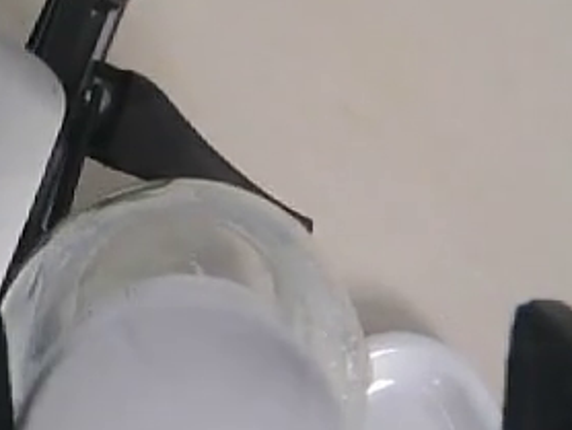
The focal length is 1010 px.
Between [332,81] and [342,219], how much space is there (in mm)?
52

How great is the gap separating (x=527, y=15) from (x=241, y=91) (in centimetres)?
11.8

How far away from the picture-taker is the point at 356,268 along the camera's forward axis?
0.36 meters

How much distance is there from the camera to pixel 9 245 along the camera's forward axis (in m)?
0.19

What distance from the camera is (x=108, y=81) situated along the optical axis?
0.825ft

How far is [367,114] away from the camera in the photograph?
1.236 feet

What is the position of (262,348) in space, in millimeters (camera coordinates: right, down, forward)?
(-3, 14, 109)

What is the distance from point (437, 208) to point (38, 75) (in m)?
0.21

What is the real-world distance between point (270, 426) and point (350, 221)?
10.29 inches

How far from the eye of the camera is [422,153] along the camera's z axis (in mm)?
377

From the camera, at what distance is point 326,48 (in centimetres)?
38.0

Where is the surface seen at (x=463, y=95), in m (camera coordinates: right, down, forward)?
(0.067, -0.045, 0.384)

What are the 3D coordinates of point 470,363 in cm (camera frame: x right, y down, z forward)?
(6.4, 5.1, 36.4)

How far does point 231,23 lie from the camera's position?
0.38 m

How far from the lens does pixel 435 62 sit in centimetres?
38.5

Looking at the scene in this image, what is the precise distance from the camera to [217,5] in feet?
1.24
